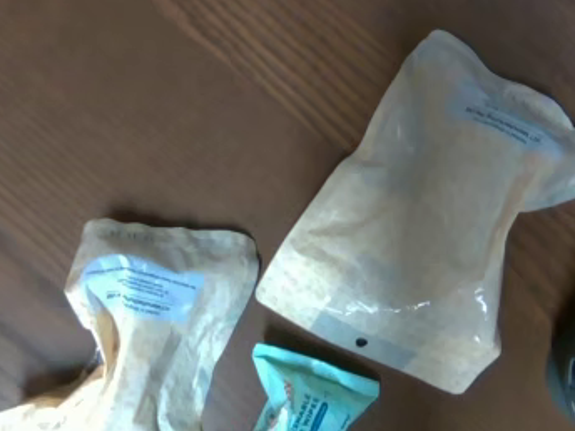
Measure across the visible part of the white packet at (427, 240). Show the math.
Actual size ≈ 20.8 cm
Endpoints: (356, 351), (526, 87)
Apparent size = √((526 − 356)² + (351 − 87)²) = 314 px
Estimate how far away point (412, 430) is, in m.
0.368
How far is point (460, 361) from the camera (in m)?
0.349
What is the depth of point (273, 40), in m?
0.374
